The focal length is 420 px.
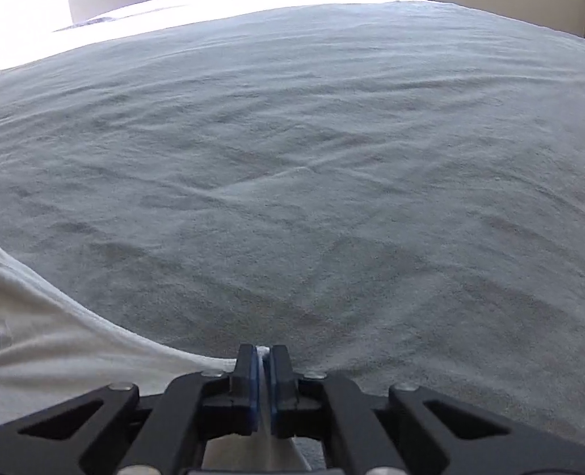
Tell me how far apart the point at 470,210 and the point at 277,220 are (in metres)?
0.116

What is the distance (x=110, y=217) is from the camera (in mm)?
235

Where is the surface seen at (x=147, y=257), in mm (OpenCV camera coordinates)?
(-73, 10, 205)

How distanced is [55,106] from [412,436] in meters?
0.474

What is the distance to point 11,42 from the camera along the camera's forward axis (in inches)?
49.19

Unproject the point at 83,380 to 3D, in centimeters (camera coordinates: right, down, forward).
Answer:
(-8.0, 5.5, 14.2)

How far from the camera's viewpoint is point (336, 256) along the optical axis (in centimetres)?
20.6

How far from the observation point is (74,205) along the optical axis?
24.7 centimetres

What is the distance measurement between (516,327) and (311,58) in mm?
426

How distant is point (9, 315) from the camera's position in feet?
0.534

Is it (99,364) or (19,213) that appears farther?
(19,213)

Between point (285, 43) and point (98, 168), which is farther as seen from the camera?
point (285, 43)

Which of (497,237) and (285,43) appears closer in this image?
(497,237)

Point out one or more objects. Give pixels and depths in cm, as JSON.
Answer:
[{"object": "grey bed", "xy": [373, 161], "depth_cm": 28.2}]

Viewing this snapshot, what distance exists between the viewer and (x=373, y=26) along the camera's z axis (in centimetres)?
67.9

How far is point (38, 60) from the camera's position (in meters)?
0.637

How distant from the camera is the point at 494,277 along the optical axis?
0.193m

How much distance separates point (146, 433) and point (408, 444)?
0.049 meters
